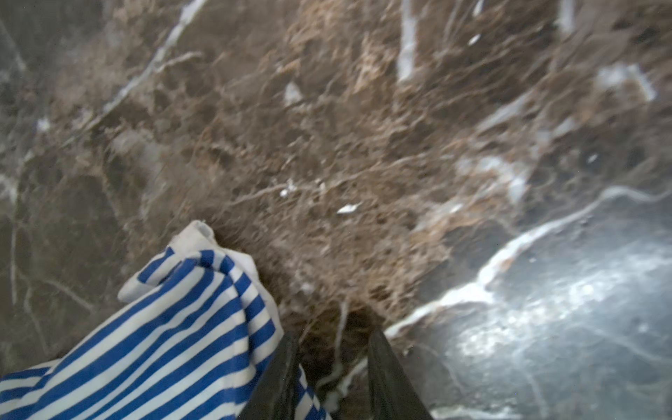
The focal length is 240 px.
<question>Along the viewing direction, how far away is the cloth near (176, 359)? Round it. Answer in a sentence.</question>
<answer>I'd say 0.10 m.</answer>
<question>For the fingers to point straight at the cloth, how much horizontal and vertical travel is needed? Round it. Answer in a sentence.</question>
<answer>The move is 0.07 m left and 0.01 m down.</answer>
